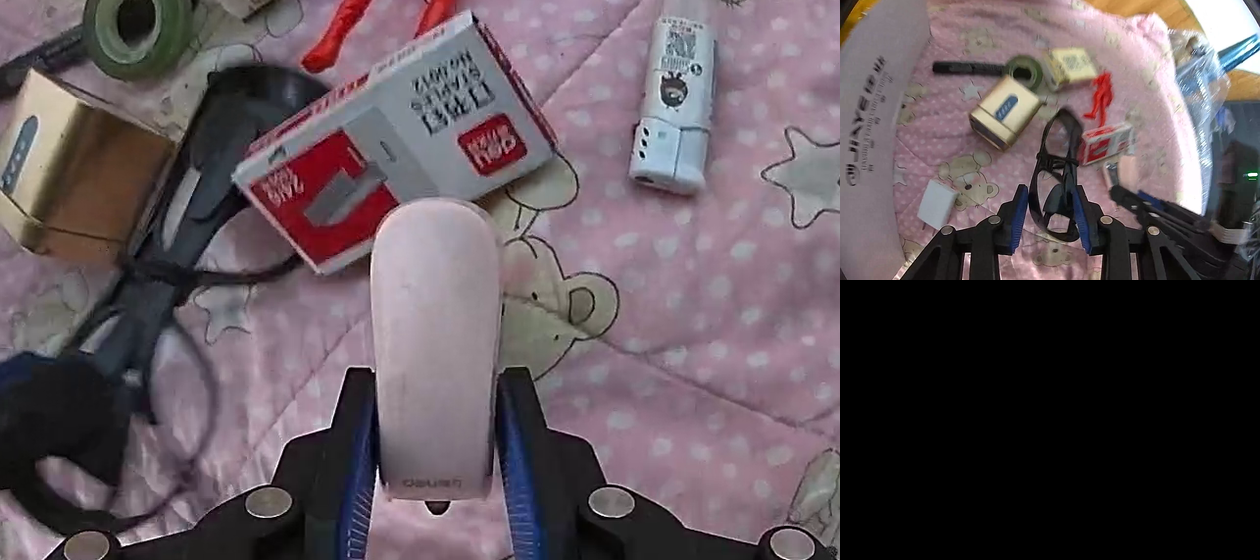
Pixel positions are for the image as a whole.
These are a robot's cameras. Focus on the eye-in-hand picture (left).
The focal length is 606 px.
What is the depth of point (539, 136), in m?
0.150
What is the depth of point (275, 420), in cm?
17.1
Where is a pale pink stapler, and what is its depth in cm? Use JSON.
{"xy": [436, 357], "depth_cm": 10.6}
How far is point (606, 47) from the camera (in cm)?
16.1
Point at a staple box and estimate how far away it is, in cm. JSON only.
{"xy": [396, 146], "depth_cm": 15.0}
